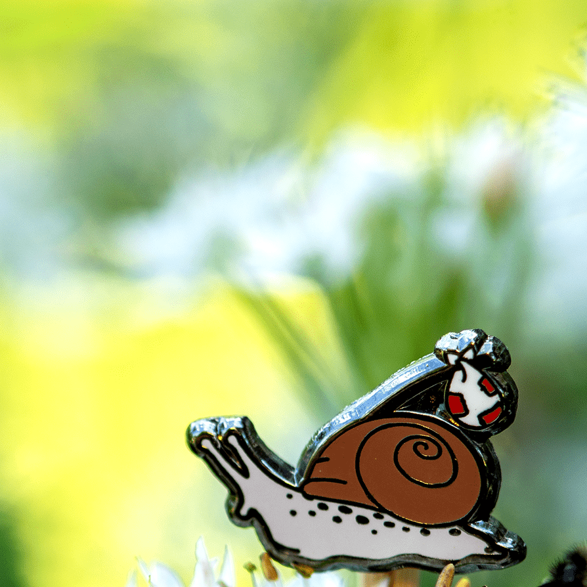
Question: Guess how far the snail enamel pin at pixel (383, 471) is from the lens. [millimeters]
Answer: about 99 millimeters

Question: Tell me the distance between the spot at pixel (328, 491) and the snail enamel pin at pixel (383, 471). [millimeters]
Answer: about 5 millimeters

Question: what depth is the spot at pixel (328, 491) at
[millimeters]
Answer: about 101 millimeters

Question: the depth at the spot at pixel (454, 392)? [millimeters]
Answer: about 97 millimeters

